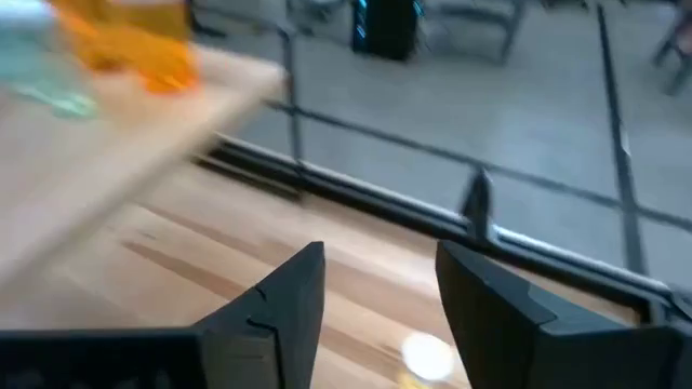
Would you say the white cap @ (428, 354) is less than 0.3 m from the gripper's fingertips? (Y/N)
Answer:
Y
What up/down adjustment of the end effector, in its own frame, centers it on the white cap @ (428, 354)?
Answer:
down by 0.104 m
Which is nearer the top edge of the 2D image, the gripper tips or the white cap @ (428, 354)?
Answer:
the gripper tips
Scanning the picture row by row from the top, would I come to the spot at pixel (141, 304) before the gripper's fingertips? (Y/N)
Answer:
N
